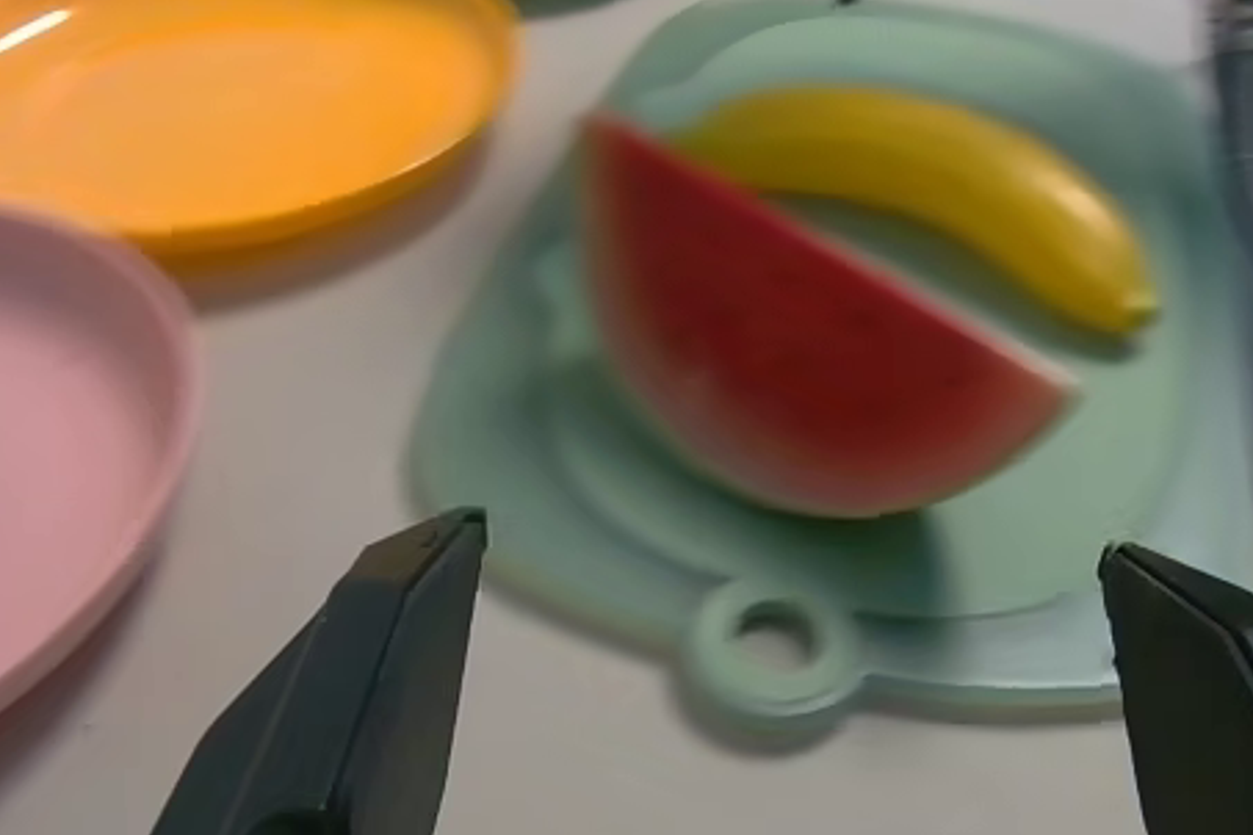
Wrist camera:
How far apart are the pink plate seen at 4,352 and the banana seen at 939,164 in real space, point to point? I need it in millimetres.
Somewhere around 266 millimetres.
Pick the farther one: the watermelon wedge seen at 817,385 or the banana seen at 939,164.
The banana is the more distant one.
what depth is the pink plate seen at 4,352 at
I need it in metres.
0.288 metres from the camera.
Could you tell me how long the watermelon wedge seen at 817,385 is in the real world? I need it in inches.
3.9 inches end to end.
